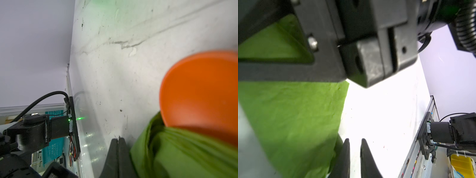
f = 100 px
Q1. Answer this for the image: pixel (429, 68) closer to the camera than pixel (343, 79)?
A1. no

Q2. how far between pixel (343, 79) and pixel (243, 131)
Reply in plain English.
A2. That's roughly 7.3 cm.

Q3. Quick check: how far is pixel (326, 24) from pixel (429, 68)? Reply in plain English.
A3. 65.8 cm

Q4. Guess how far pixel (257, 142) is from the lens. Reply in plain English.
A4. Roughly 6.9 cm.

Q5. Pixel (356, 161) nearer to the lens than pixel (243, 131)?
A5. no

